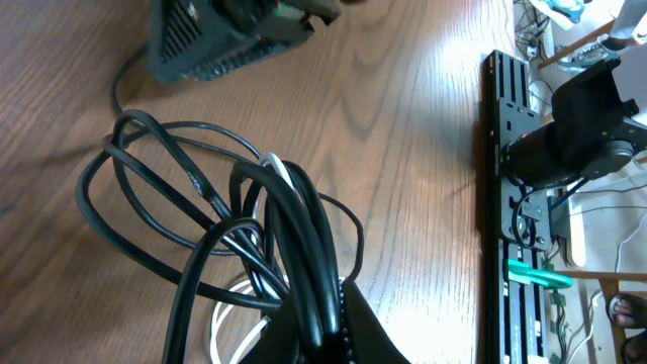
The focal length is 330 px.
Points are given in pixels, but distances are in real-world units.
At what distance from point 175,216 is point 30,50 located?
0.210 m

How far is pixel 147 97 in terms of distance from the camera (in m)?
0.321

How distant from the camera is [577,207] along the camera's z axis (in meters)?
1.632

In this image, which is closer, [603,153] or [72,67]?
[603,153]

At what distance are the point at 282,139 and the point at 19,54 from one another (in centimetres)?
25.1

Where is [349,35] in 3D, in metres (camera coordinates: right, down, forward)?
(0.032, -0.197, 0.439)

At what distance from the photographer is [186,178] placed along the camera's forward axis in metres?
0.304

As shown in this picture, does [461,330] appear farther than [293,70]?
No

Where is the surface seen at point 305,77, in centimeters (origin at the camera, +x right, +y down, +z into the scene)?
(-2.4, -12.5, 39.0)

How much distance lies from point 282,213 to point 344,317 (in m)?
0.028

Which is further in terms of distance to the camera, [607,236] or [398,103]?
[607,236]

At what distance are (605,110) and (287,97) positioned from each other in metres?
0.300

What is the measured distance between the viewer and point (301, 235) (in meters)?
0.078

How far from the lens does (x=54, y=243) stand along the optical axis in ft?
0.835

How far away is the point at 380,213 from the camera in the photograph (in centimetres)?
35.4

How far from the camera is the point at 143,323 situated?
0.253 meters

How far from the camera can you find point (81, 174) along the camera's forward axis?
10.32 inches
